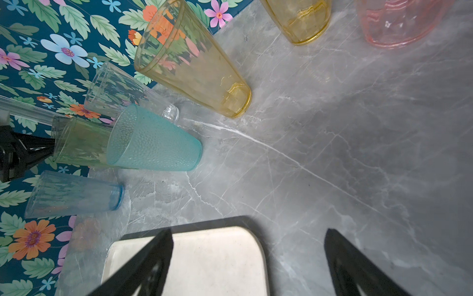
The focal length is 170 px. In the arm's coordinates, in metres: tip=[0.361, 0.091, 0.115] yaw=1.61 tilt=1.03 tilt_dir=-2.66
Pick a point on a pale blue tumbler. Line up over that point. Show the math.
Pale blue tumbler: at (150, 144)
Going straight down, the gripper lands at: (302, 230)
Gap right in the image ≈ -0.151 m
Gap up in the image ≈ 0.093 m
Image right, in the arm's axes = (cos(yaw), sin(yaw)) = (cos(1.61), sin(1.61)) = (-0.039, 0.999)
Image up, in the arm's axes = (-sin(yaw), cos(yaw)) = (-0.999, -0.039)
Move = gap right × image right + gap up × image up = -0.151 × (-0.039, 0.999) + 0.093 × (-0.999, -0.039) = (-0.087, -0.154) m
New position = tip + move = (0.361, 0.091) + (-0.087, -0.154) = (0.274, -0.063) m
Length of the move = √((-0.087)² + (-0.154)²) = 0.177 m
Already lined up (within 0.02 m)? 0.177 ≥ 0.02, so no
